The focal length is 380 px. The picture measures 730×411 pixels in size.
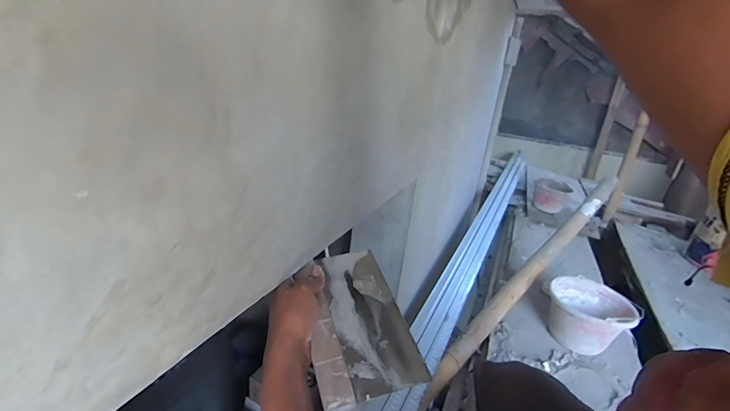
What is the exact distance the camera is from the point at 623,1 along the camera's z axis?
0.192m

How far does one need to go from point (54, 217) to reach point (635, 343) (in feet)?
5.088

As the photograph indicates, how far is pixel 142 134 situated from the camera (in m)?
0.236

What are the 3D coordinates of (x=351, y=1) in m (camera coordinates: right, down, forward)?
(-0.016, -0.238, 0.440)

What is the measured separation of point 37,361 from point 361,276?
1.038 feet

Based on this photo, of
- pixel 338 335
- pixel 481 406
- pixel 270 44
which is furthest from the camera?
pixel 481 406

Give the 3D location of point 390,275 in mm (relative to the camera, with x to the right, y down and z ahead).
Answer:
(69, 191, 1029)

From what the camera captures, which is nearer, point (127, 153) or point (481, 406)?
point (127, 153)

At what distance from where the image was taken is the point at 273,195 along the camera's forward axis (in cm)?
38.7

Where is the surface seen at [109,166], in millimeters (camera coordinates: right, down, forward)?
(-152, -23, 224)

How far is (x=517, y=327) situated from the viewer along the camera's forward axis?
4.079 ft

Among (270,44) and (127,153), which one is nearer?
(127,153)

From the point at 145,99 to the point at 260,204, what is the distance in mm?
155

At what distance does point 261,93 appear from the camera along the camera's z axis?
0.332 m

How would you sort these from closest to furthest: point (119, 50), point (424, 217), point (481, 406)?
point (119, 50) < point (481, 406) < point (424, 217)

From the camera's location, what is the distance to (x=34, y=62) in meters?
0.178

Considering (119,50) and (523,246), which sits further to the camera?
(523,246)

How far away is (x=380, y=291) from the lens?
46.9 cm

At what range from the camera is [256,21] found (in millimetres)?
307

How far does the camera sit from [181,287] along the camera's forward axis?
30.2 centimetres

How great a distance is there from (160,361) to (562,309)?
116.5 cm

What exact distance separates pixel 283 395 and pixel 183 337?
0.338 ft

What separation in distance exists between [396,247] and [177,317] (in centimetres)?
76.3
